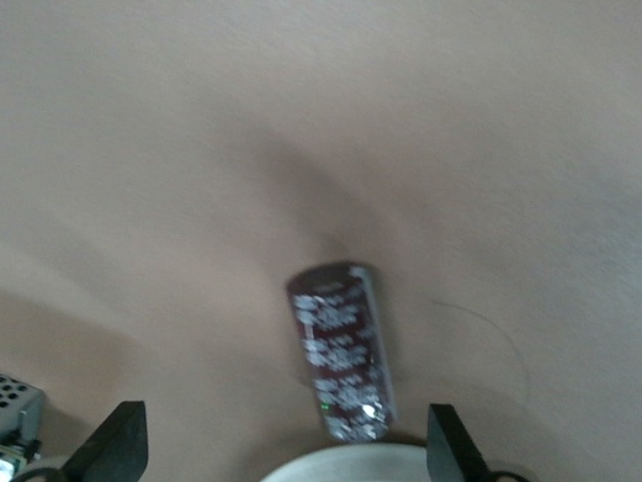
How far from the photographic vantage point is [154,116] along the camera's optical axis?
0.173 m

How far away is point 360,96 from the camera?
0.163 metres

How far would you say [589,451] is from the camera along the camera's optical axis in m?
0.197

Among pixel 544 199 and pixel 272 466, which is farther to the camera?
pixel 272 466

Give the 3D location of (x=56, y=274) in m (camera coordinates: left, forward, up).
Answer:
(0.112, 0.200, -0.014)

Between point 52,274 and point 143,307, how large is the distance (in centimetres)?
4.1

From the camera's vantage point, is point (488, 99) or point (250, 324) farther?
point (250, 324)

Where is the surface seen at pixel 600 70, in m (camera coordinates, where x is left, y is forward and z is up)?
(-0.089, 0.152, 0.054)

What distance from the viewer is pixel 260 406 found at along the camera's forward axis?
210 mm

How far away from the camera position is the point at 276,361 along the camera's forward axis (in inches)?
7.94

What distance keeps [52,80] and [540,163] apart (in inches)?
6.93

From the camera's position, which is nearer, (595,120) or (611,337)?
(595,120)

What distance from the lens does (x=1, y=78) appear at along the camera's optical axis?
0.574ft

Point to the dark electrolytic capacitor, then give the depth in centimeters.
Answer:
(341,351), 16.6 centimeters

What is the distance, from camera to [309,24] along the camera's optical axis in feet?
0.515

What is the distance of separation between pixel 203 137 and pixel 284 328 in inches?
3.21

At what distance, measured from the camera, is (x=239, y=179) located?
177 millimetres

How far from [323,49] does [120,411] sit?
130 millimetres
